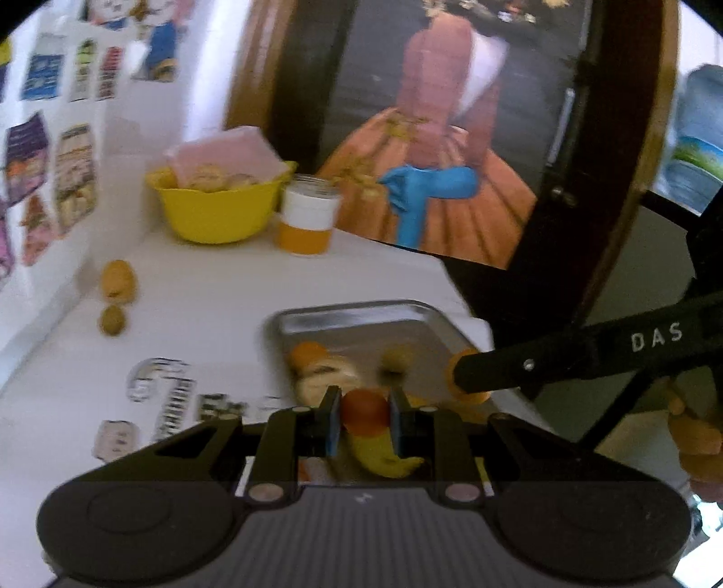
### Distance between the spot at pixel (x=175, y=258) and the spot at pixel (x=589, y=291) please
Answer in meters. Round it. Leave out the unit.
0.91

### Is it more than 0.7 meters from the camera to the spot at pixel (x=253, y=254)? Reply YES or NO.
NO

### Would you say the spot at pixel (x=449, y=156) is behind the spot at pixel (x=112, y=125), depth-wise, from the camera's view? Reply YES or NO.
YES

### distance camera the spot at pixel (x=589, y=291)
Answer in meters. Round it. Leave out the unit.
0.73

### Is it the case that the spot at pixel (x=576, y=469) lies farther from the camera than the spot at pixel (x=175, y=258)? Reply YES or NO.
NO

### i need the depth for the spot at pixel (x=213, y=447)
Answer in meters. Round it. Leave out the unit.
0.08

